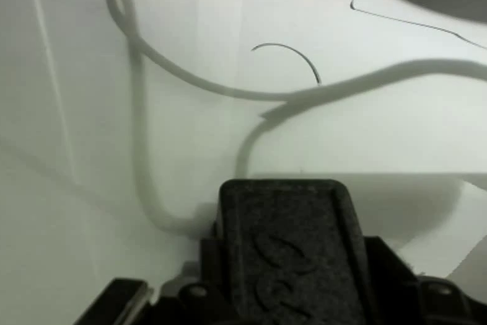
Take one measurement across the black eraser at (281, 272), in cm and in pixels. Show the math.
Actual size ≈ 4.5 cm
Edge pixels: (226, 277), (366, 265)
Size in pixels = √((366 − 226)² + (277 − 265)²) = 141 px
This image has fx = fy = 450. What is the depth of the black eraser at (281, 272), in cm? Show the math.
Depth = focal length × actual size / size in pixels = 450 × 4.5 / 141 = 14.4 cm
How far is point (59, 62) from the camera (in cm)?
32.3
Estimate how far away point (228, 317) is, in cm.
10.8
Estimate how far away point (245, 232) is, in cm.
15.2
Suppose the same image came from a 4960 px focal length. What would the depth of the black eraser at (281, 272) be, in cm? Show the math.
Depth = focal length × actual size / size in pixels = 4960 × 4.5 / 141 = 158.3 cm
